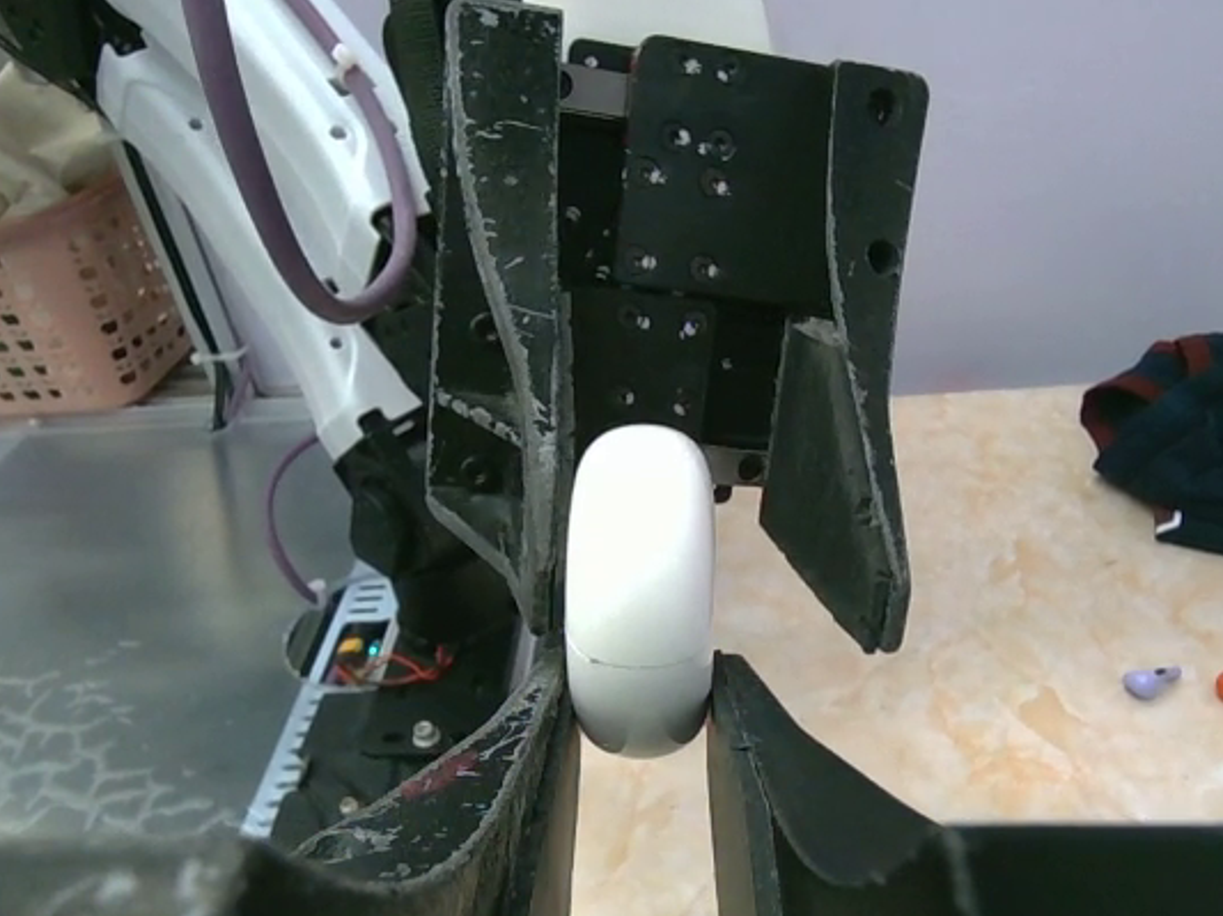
> Tell me the actual length of the white earbud.
Options: 6 inches | 2 inches | 3 inches | 1 inch
2 inches
